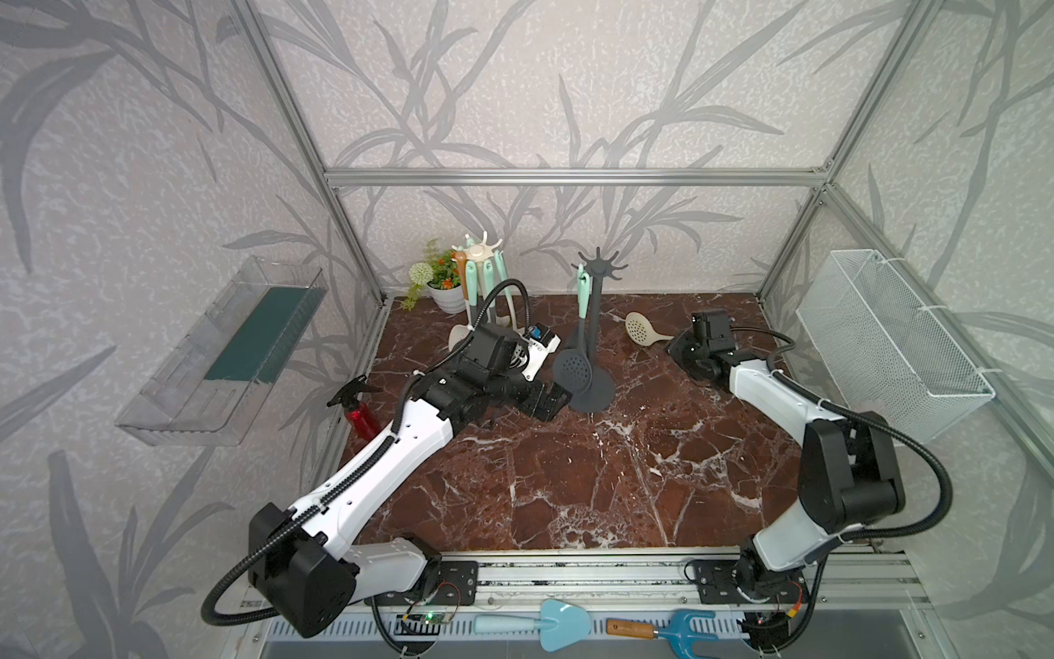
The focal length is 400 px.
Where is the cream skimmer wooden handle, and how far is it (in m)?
(461, 256), 0.727 m
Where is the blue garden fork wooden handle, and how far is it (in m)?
(680, 618), 0.699 m
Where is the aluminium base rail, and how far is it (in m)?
(604, 580), 0.764 m
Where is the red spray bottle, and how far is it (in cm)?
(349, 397), 83.4 cm
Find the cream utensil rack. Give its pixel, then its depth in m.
(481, 252), 0.743 m
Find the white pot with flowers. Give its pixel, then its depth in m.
(442, 284), 1.097 m
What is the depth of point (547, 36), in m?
0.76
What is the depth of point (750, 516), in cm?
82.9
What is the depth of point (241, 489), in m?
0.73
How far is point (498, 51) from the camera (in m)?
0.78
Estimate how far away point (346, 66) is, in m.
0.80
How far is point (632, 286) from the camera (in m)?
1.26
